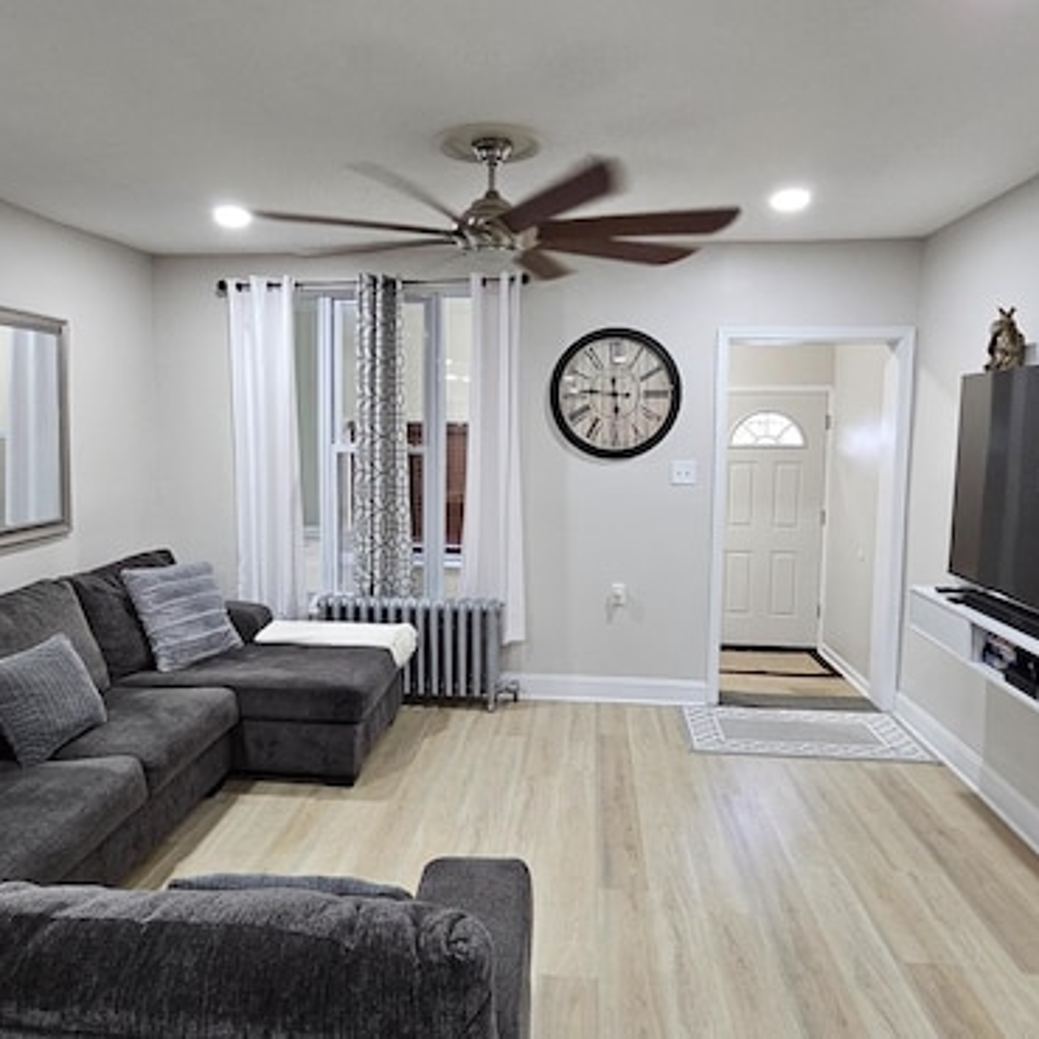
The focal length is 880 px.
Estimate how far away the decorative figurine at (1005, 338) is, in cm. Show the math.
Edges: (1012, 307), (1001, 371)
Real size ≈ 25.2 cm
Size in the image = √((1012 − 1001)² + (371 − 307)²) = 65 px
Depth = focal length × real size ÷ size in the image = 880 × 25.2 ÷ 65 = 341.2 cm
